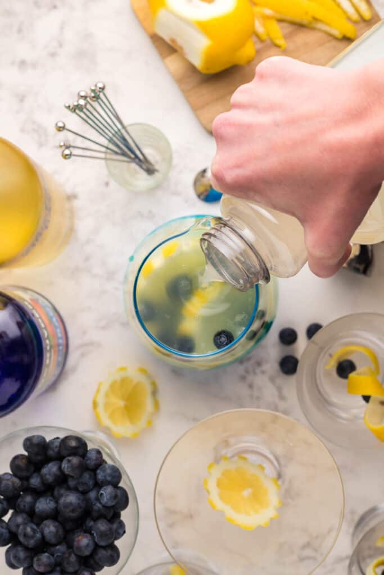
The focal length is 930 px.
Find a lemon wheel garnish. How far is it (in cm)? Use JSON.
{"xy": [243, 492], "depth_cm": 58.8}
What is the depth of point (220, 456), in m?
0.60
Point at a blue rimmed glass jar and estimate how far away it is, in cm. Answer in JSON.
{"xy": [192, 300], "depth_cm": 60.3}
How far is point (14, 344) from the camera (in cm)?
59.4
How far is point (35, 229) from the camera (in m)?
0.60
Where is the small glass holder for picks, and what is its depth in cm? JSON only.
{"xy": [151, 152], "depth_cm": 65.9}
